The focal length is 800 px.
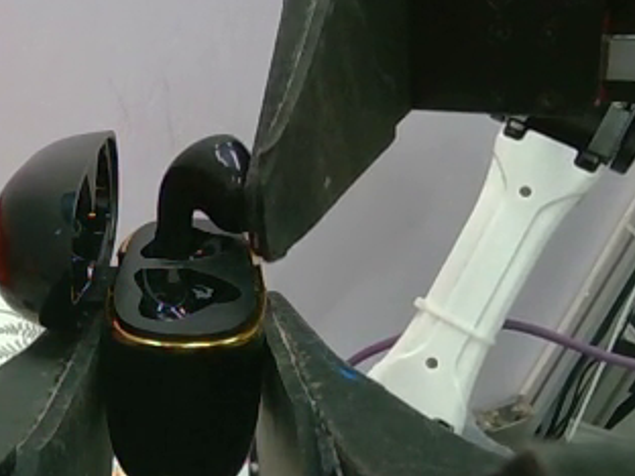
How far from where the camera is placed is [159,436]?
0.385 ft

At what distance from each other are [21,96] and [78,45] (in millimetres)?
73

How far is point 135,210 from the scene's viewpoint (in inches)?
29.74

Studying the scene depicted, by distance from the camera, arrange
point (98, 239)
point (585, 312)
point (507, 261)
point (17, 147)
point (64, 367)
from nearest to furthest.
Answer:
1. point (64, 367)
2. point (98, 239)
3. point (507, 261)
4. point (17, 147)
5. point (585, 312)

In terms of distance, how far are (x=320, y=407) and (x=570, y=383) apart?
0.795 metres

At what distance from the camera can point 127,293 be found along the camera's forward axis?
0.390 ft

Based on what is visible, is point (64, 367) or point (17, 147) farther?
point (17, 147)

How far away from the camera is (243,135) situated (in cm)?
73.4

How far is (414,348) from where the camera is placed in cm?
51.7

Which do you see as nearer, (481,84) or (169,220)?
(169,220)

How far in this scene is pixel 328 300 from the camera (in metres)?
0.827

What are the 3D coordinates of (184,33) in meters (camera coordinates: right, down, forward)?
(-0.118, -0.181, 0.692)

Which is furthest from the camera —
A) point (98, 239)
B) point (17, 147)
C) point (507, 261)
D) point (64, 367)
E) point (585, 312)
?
point (585, 312)

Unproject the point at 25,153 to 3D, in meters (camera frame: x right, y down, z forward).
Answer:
(-0.274, -0.080, 0.721)

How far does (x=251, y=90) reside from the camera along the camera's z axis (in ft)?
2.357

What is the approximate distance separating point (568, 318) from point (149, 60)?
0.480m

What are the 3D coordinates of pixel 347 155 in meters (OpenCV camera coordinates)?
(0.005, -0.015, 0.149)

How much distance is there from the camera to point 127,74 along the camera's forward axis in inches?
27.62

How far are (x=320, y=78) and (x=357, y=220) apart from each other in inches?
26.01

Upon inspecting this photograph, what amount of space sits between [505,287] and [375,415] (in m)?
0.433

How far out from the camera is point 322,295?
0.824m

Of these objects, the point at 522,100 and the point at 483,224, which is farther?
the point at 483,224

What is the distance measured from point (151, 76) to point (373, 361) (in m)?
0.369
